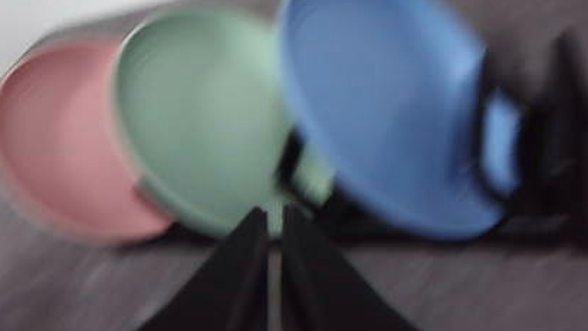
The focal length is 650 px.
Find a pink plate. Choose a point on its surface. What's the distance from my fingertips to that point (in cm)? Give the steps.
Where the fingertips would meet: pixel (276, 228), depth ≈ 12.3 cm
Pink plate: pixel (69, 182), depth ≈ 54.1 cm
Forward = object depth - fingertip depth = 54.1 - 12.3 = 41.8 cm
Right of the fingertips ≈ -16.9 cm
Down from the fingertips ≈ 6.1 cm
Straight-line distance = sqrt(forward^2 + right^2 + down^2) = sqrt(41.8^2 + (-16.9)^2 + 6.1^2) = 45.5 cm
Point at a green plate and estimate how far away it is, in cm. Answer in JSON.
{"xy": [197, 102], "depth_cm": 51.2}
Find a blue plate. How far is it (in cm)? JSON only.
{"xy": [380, 61], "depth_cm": 44.5}
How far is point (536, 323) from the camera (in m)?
0.366
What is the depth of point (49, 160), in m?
0.541
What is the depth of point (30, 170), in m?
0.520
